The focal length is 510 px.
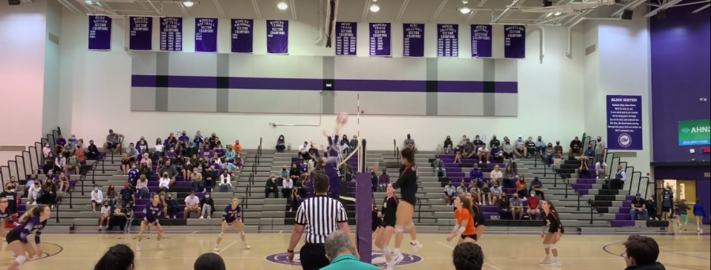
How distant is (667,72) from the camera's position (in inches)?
1001

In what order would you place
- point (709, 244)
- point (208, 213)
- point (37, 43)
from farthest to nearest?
point (37, 43), point (208, 213), point (709, 244)

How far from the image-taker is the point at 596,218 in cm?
2114

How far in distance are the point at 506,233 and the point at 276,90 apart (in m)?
13.8

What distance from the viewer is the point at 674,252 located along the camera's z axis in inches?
508

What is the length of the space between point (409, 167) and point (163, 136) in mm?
21287

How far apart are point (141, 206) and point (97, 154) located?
6056 mm

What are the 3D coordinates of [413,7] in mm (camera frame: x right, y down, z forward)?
(3073, -6732, 27000)

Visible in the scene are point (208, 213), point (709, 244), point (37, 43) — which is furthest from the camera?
point (37, 43)

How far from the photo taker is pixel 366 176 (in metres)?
6.73

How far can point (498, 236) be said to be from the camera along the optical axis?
17.5 metres

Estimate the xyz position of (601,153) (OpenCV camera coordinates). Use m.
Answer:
(12.20, 0.90, 25.30)

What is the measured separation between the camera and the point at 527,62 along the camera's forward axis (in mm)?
27766

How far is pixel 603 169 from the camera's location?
24312 millimetres

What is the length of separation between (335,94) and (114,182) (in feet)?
36.9

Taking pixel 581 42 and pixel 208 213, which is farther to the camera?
pixel 581 42

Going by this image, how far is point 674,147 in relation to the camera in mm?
25156

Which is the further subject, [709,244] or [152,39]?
[152,39]

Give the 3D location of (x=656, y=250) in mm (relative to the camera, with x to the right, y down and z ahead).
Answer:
(2139, 821, 3631)

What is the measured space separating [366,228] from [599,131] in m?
23.2

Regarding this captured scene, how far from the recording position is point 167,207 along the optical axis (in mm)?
19484

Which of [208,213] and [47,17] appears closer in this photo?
[208,213]

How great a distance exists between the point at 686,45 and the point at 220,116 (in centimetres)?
2322
